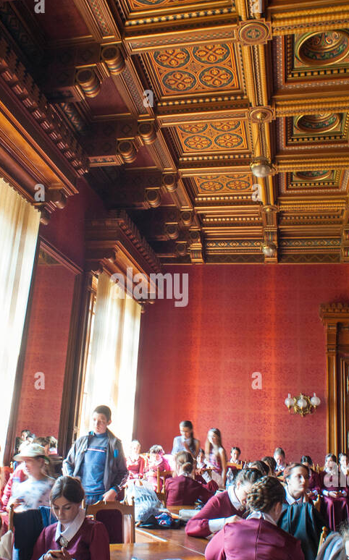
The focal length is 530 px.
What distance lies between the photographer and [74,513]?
2644 mm

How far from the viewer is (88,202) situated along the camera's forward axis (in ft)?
25.4

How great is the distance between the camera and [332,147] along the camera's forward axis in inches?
295

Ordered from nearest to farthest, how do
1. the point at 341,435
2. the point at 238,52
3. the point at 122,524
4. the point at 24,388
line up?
the point at 122,524, the point at 238,52, the point at 24,388, the point at 341,435

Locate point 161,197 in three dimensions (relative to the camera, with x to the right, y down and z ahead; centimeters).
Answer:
(-22, -137, 901)

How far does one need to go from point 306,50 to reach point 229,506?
4.71 meters

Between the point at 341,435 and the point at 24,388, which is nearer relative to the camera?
the point at 24,388

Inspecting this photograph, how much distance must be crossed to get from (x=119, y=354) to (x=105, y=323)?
0.98 metres

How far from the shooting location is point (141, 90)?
6.28m

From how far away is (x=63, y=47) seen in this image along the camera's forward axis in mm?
5398

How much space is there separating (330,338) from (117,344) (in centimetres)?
406

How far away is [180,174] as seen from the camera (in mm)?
8128

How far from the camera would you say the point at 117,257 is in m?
8.03

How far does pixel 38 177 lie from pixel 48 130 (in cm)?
55

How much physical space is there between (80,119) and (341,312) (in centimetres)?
612

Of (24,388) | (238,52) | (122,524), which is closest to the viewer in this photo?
(122,524)

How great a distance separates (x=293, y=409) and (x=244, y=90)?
19.4 feet

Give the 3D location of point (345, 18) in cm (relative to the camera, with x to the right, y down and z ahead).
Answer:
(153, -234, 504)

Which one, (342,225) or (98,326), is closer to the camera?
(98,326)

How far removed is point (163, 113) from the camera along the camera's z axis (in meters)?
6.59

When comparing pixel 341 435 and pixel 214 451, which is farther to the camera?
pixel 341 435

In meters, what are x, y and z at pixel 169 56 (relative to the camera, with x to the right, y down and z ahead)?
(-0.07, -2.37, 5.86)

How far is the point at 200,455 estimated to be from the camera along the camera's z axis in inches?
306
